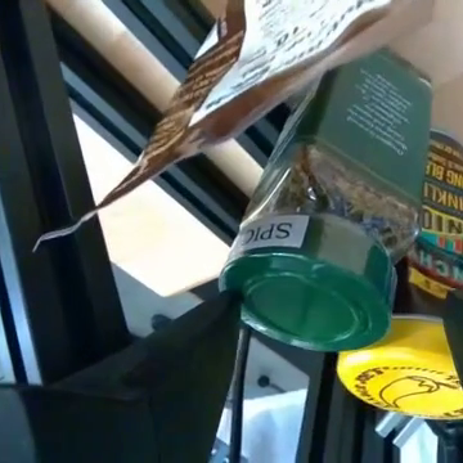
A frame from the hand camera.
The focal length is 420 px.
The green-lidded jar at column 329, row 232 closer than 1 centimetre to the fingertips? no
